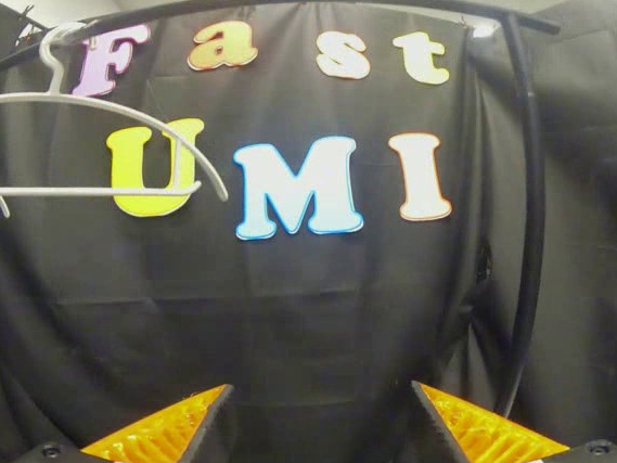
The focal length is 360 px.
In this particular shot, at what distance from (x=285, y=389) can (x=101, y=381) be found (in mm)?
523

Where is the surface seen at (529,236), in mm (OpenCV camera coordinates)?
(177, 3, 236)

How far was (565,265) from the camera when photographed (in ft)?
2.185

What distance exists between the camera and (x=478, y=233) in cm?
93.8

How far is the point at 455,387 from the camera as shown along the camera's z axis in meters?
0.911

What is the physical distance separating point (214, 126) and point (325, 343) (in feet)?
2.461

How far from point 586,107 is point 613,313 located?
0.577 metres

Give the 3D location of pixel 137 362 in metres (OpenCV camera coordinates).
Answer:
(-0.462, 0.390, 0.780)

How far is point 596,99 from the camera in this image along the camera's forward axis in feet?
1.897

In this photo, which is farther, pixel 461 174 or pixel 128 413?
pixel 461 174

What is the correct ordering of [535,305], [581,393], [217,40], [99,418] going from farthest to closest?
[217,40], [99,418], [581,393], [535,305]

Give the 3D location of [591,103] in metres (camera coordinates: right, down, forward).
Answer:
(0.706, -0.380, 0.596)

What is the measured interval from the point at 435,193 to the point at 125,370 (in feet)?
3.406

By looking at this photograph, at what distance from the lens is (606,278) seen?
55.2cm

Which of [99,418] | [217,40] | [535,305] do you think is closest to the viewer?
[535,305]

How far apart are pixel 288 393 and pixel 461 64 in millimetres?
1365

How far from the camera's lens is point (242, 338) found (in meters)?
0.839

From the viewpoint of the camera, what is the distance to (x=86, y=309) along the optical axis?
776mm

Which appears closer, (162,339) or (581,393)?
(581,393)

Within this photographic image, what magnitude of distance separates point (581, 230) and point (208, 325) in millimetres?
967

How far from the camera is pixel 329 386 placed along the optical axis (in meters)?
0.857

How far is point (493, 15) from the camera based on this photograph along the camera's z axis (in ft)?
0.707

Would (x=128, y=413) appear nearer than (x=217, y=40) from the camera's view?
Yes
